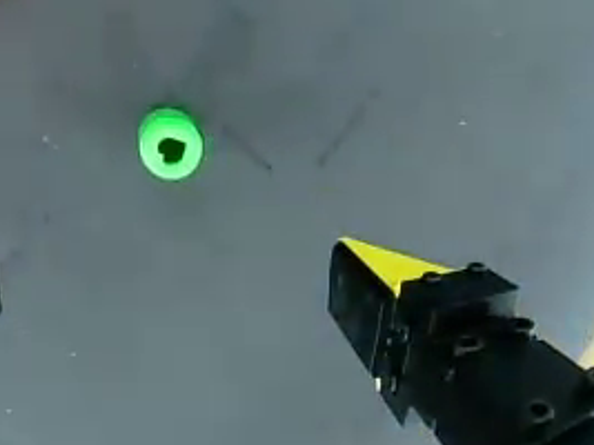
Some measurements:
Which would the camera see as farther away: pixel (192,21) or pixel (365,259)? Answer in a sentence.
Pixel (192,21) is the farther one.
Which would the camera see as farther away: pixel (334,78) or pixel (134,5)? Answer in a sentence.
Pixel (334,78) is the farther one.
Which would the camera see as farther away: pixel (43,156) or pixel (230,214)? Answer in a sentence.
Pixel (230,214) is the farther one.
how far away is pixel (201,261) from the camera in this shot
Answer in a sentence.
Its depth is about 9.7 inches.
If you measured straight from pixel (192,21) to pixel (201,261) with a ruler, what would you get? Tell me briefly.
Roughly 4.9 inches in a straight line.
